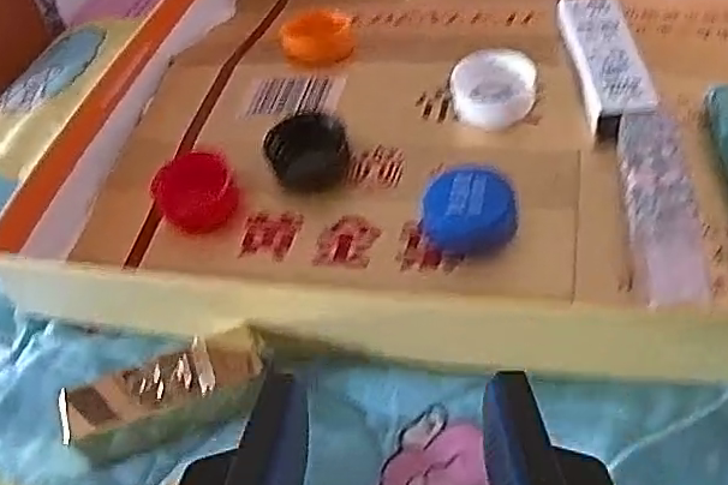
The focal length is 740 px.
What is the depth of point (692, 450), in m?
0.171
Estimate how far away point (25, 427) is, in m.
0.202
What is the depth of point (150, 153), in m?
0.282
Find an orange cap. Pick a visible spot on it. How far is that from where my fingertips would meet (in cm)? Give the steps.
Where the fingertips would meet: at (407, 406), depth ≈ 12.9 cm
Orange cap: at (318, 34), depth ≈ 31.1 cm
Forward = object depth - fingertip depth = 31.1 - 12.9 = 18.2 cm
Right of the fingertips ≈ -3.7 cm
Down from the fingertips ≈ -11.0 cm
Distance = √(forward² + right² + down²) = √(18.2² + (-3.7)² + (-11.0)²) = 21.6 cm
